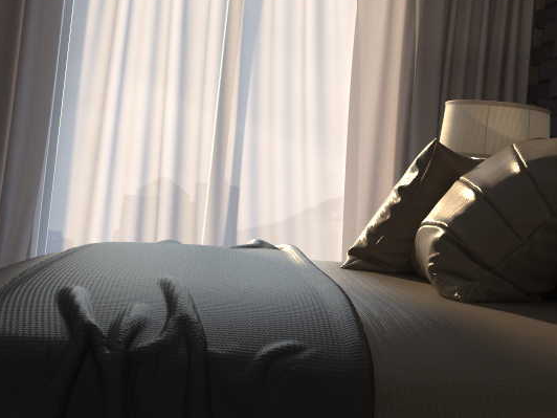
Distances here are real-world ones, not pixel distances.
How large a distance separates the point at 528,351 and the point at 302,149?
323 centimetres

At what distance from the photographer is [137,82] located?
4.50 metres

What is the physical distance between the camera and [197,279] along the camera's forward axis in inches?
71.0

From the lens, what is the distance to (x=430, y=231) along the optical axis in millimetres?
2113

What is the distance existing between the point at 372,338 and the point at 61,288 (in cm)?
54

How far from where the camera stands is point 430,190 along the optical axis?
7.94ft

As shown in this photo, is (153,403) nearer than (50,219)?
Yes

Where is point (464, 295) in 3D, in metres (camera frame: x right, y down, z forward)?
(0.40, 0.18, 1.94)

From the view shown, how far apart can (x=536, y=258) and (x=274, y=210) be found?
276 cm

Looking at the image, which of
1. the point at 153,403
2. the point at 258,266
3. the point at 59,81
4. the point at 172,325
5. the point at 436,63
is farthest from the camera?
the point at 436,63

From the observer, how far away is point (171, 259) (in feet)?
7.16

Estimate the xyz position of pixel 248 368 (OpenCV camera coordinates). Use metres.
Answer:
(-0.04, 0.23, 1.34)

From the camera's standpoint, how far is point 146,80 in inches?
178

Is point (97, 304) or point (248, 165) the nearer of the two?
point (97, 304)

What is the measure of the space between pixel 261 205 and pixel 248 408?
11.0 ft

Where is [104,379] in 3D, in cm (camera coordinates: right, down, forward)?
(-23, 23, 129)

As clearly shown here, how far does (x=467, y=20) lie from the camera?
4813mm

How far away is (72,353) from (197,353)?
17cm

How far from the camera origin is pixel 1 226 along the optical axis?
436 centimetres

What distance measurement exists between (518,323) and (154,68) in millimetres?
3115

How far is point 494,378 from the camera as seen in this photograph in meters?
1.42

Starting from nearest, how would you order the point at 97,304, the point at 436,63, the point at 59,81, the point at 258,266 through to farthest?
the point at 97,304
the point at 258,266
the point at 59,81
the point at 436,63

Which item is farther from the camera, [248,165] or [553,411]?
[248,165]
